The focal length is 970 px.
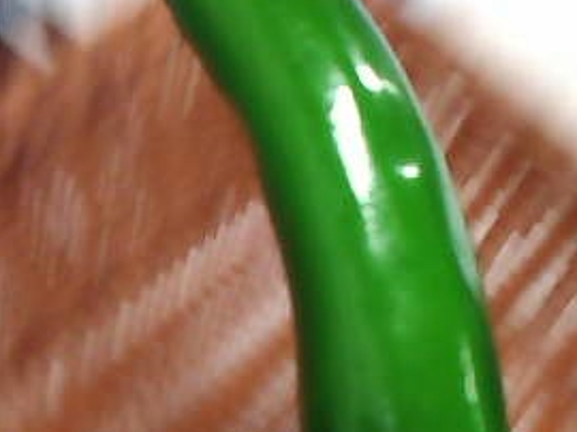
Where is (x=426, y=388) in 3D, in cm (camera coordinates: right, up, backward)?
(1.5, -1.9, -10.4)

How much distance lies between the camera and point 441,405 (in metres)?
0.104

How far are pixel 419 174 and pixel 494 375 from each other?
2.5 cm

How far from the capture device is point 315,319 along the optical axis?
4.31 inches

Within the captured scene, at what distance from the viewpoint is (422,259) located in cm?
10.8

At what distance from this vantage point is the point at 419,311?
0.348 ft

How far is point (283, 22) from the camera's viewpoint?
114 mm

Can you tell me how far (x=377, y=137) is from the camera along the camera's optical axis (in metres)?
0.110

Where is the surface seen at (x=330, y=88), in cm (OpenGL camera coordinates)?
(0.5, 1.4, -11.1)

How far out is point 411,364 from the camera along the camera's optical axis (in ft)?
0.343

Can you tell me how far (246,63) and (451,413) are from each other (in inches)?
1.81

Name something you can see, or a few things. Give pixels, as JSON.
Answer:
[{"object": "brown woven wicker basket", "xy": [67, 392]}]

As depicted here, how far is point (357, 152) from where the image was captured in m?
0.109
